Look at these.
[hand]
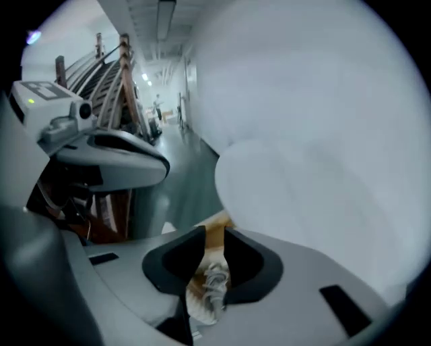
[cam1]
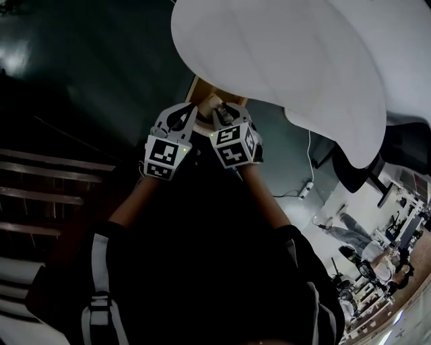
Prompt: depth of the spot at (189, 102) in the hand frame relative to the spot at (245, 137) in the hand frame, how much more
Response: 68.4 inches

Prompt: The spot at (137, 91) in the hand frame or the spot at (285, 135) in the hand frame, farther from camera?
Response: the spot at (137, 91) in the hand frame

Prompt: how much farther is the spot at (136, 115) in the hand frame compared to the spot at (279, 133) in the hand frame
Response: 35.9 inches

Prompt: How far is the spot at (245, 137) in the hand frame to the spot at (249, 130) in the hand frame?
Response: 4.0 inches

